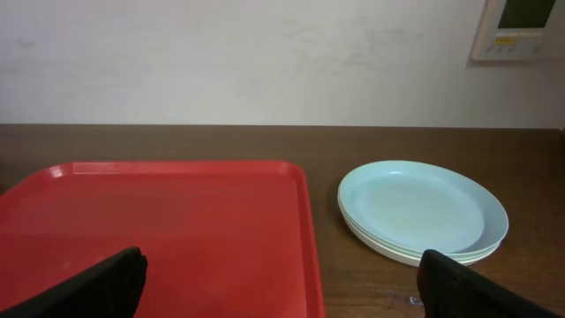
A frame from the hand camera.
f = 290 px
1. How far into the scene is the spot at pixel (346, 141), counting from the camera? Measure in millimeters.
549 millimeters
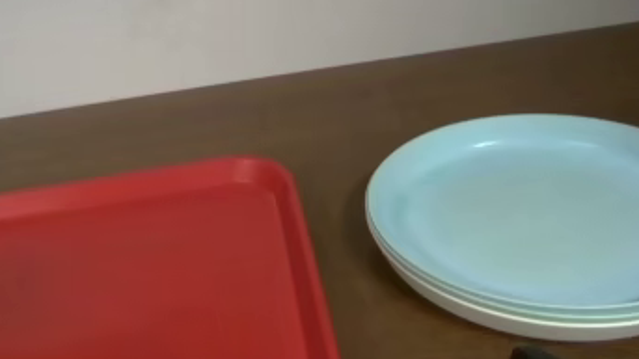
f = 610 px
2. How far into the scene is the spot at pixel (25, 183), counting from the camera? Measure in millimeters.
476 millimeters
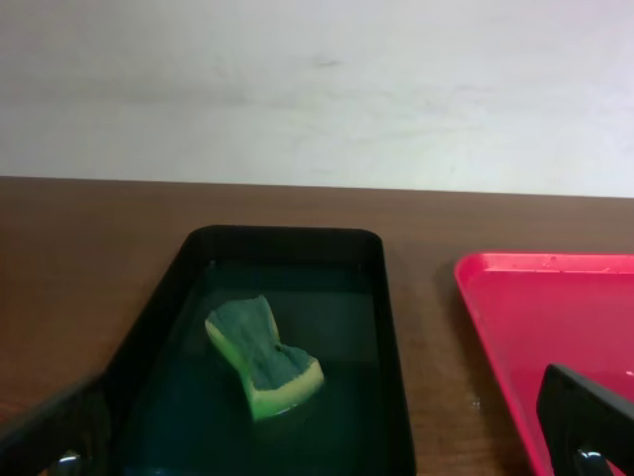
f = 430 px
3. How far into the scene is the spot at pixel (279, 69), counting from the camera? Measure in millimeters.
545 millimeters
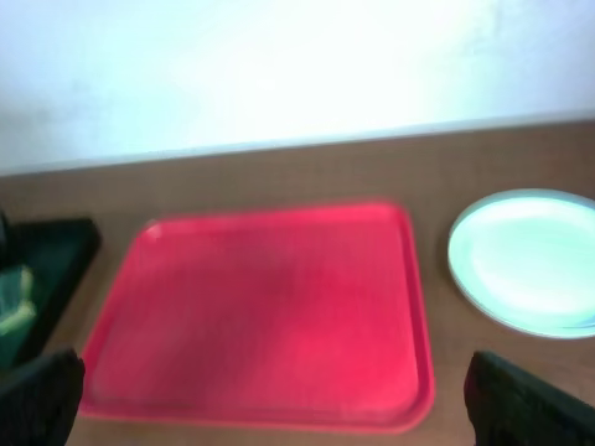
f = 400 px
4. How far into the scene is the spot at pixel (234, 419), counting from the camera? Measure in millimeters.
406 millimeters
